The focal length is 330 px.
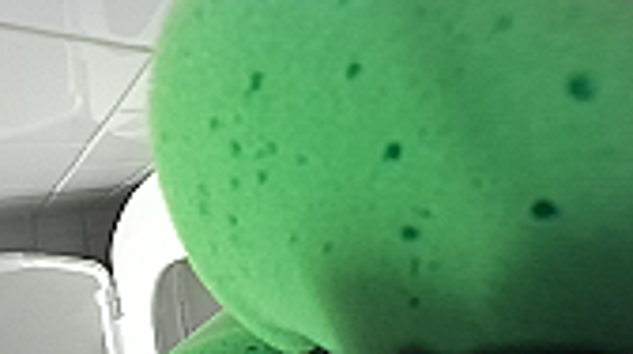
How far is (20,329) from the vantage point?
0.45 meters

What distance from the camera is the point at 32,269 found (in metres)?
0.47
